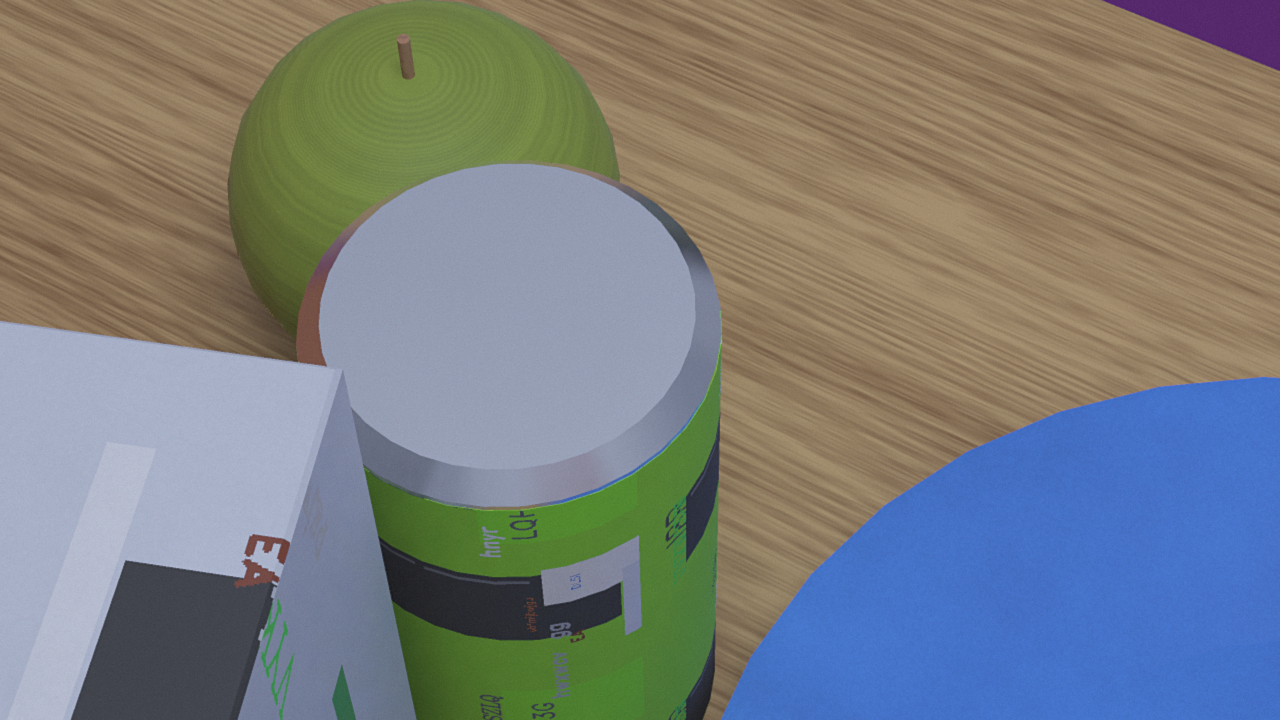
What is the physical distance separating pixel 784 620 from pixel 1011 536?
50 mm

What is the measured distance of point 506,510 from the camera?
1.156 ft

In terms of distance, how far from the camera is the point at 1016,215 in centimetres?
53.0

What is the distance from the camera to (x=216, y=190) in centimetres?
53.8

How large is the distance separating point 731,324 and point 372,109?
0.10 m

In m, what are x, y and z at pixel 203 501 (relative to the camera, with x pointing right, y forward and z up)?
(-0.055, 0.300, -0.018)

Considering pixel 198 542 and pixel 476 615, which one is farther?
pixel 476 615

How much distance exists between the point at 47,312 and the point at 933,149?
7.88 inches

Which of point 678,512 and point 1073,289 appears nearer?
point 678,512

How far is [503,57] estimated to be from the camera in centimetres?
46.6

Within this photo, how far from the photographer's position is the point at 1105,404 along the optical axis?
0.48 metres

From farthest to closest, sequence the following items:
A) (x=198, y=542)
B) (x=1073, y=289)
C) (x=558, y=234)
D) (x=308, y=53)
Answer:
(x=1073, y=289)
(x=308, y=53)
(x=558, y=234)
(x=198, y=542)

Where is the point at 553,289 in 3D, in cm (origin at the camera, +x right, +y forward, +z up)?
(-1.3, 36.9, 1.1)

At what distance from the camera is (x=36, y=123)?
550 mm

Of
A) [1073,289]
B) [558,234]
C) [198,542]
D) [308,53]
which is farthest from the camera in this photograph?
[1073,289]

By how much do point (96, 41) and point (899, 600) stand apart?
9.46 inches

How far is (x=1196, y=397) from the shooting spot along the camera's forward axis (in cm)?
47.9

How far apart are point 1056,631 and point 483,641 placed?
0.13 meters

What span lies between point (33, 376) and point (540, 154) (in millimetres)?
164

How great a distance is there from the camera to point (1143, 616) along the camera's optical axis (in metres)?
0.46

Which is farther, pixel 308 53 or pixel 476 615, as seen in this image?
pixel 308 53

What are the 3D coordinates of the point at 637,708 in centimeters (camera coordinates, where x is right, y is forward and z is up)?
(0.0, 41.9, -6.1)

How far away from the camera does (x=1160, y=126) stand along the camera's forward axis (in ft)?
1.78
